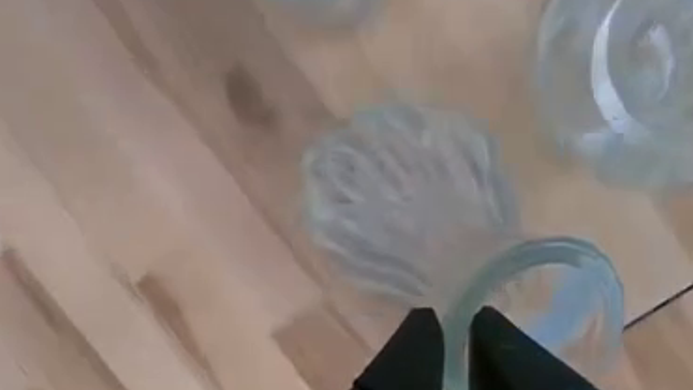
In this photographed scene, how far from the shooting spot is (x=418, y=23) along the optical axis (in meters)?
0.246

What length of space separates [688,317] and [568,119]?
13.0 cm

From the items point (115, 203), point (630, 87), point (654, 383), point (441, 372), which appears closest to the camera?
point (441, 372)

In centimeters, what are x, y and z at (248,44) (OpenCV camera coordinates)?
(-4.7, -7.2, 30.4)

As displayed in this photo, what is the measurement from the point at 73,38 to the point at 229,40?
8.0cm

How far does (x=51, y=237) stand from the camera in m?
0.338

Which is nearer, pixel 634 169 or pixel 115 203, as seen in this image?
pixel 634 169

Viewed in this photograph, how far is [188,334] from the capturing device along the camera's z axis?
33.4cm

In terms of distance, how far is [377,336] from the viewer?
316 mm

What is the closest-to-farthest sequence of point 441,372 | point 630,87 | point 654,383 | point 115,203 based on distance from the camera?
point 441,372 < point 630,87 < point 654,383 < point 115,203

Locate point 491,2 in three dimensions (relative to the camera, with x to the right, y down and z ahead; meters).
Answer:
(0.057, -0.075, 0.239)

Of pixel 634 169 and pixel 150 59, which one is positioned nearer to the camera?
pixel 634 169

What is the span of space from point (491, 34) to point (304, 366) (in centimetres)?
19.4

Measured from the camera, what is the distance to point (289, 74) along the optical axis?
30.3cm

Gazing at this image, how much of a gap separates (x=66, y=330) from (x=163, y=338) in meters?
0.057

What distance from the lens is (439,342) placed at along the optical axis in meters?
0.088

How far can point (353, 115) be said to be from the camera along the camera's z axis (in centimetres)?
25.6

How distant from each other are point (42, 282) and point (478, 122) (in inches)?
9.93

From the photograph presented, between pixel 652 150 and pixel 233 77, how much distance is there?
19.5cm

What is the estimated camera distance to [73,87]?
0.323m

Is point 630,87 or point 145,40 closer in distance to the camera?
point 630,87

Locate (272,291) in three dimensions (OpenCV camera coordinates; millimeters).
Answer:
(-38, 51, 322)

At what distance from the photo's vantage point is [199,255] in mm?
326
